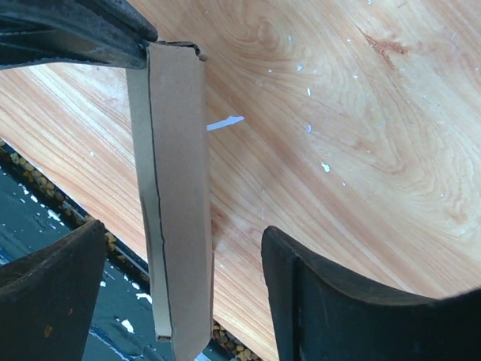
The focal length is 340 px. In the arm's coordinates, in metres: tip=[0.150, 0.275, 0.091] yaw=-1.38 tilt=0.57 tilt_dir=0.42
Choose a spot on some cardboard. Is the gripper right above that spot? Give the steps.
Cardboard: at (168, 86)
Spot straight below the gripper: (182, 229)
Gap right in the image: about -0.002 m
Gap up in the image: about 0.060 m
Image right, in the arm's axes = (cos(yaw), sin(yaw)) = (cos(-1.38), sin(-1.38)) = (0.190, -0.982)
Image up, in the arm's axes = (-sin(yaw), cos(yaw)) = (0.982, 0.190)
Move = gap right * image right + gap up * image up = -0.002 * (0.190, -0.982) + 0.060 * (0.982, 0.190) = (0.059, 0.013) m
New position = tip + move = (0.150, 0.275) + (0.059, 0.013) = (0.209, 0.288) m
Length of the move = sqrt(0.059^2 + 0.013^2) = 0.060 m
Lined up (within 0.02 m)? 0.060 >= 0.02, so no
